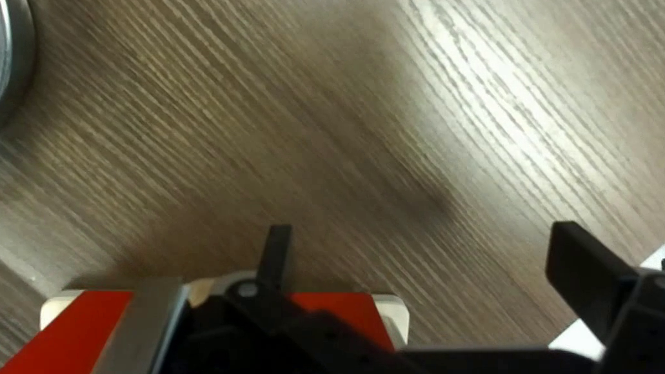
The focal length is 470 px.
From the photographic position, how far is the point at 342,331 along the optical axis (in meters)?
0.09

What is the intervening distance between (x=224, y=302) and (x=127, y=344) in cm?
2.3

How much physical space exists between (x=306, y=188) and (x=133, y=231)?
0.07m

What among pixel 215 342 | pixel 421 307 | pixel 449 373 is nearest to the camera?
pixel 449 373

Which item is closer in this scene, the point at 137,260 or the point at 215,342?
the point at 215,342

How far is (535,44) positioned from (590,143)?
5.0cm

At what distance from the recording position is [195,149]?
196 millimetres

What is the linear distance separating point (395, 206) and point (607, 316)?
0.10 m

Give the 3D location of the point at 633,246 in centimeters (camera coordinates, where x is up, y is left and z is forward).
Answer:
(-2.7, -13.8, 21.3)

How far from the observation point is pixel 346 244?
0.21 m

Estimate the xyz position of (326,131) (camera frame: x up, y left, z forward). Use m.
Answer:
(0.023, 0.002, 0.197)

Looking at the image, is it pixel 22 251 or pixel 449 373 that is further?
pixel 22 251

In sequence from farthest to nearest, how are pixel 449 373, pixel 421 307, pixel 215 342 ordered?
pixel 421 307 > pixel 215 342 > pixel 449 373

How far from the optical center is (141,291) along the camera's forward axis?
0.11 metres

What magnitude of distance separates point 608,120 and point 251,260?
16.6 cm

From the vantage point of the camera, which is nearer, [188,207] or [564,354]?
[564,354]

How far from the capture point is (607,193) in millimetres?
209

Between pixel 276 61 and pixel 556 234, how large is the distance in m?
0.12

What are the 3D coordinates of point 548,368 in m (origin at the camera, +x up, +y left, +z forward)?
(-0.035, -0.041, 0.089)

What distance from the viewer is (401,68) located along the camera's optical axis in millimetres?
195

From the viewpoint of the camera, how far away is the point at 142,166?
19.6 cm

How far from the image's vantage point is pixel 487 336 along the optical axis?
0.22m

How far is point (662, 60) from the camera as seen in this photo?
0.20 meters
